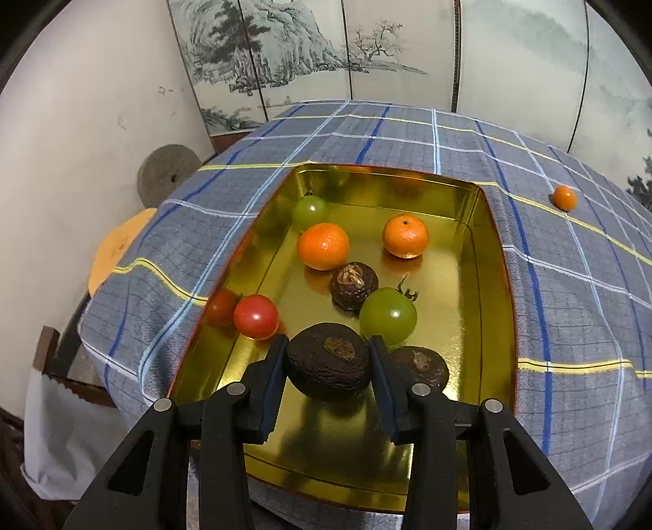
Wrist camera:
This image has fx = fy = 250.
Operator: the dark brown fruit seen at column 327, row 359, width
Robot: Around 3.6 cm.
Operator: Which lies at the greater depth: the dark brown fruit seen at column 327, row 359 or the gold tray seen at column 331, row 453?
Robot: The gold tray.
